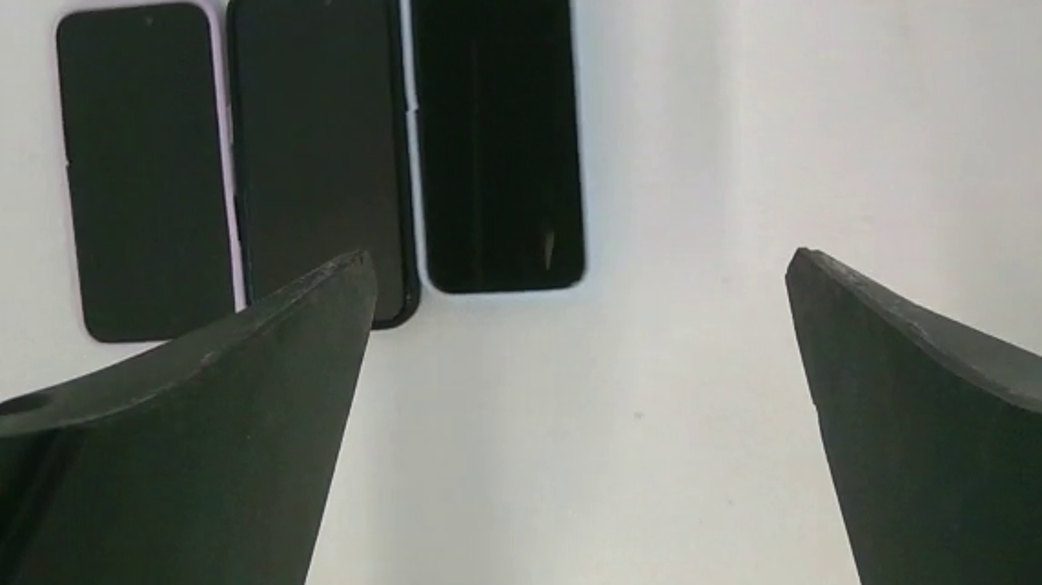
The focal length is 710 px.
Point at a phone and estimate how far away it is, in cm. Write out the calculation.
Position in the image: (314, 46)
Edges: (235, 161), (406, 149)
Span in pixels = √((406 - 235)² + (161 - 149)²) = 171 px
True span ≈ 7.4 cm
Distance = focal length × true span / span in pixels = 710 × 7.4 / 171 = 30.7 cm
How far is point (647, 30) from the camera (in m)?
0.310
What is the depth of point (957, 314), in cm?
30.9
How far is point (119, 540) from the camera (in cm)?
7.0
